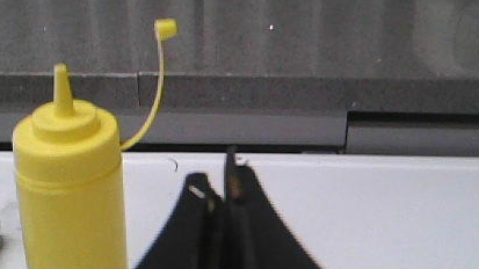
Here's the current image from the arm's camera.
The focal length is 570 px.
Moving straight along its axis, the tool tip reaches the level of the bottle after 18.9 cm.
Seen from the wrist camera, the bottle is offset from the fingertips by 8.6 cm to the left.
